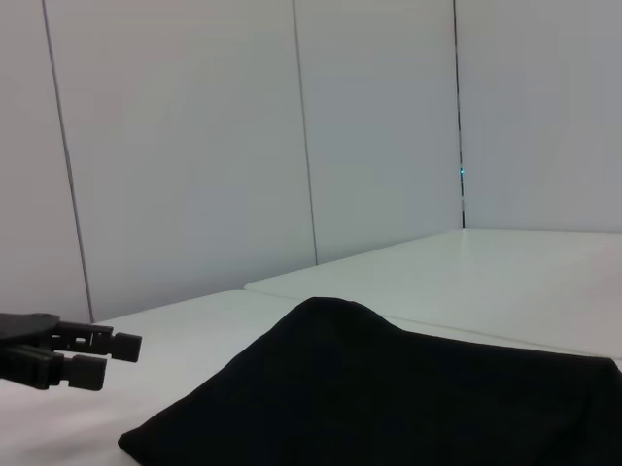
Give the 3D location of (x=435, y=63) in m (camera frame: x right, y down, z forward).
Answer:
(0.229, -0.331, 1.139)

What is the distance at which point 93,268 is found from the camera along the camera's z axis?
0.794m

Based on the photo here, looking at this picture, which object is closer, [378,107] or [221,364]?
[221,364]

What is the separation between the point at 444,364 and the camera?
1.520 feet

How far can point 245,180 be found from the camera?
3.006ft

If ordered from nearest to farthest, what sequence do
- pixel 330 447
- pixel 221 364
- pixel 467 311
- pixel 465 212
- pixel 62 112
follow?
pixel 330 447 → pixel 221 364 → pixel 467 311 → pixel 62 112 → pixel 465 212

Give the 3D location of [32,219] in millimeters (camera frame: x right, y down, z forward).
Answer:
(-355, -19, 743)

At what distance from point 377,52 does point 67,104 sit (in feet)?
1.777

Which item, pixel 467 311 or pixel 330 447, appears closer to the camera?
pixel 330 447

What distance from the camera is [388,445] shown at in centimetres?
36.5

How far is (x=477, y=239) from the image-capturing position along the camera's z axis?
1.104 meters

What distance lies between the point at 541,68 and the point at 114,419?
915 mm

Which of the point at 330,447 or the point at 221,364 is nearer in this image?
the point at 330,447

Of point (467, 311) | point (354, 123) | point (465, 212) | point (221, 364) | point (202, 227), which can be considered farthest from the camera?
point (465, 212)

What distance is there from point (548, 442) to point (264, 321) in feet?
1.268

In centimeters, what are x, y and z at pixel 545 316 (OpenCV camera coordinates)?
(23.3, 8.3, 60.3)

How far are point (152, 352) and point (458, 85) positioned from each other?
83.6 centimetres

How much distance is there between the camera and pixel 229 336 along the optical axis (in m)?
0.637

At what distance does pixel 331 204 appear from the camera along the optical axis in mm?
1021

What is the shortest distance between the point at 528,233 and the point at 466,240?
4.57 inches

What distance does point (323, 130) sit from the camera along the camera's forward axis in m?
0.996

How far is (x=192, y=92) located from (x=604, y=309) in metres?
0.604

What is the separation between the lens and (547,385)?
0.407 meters
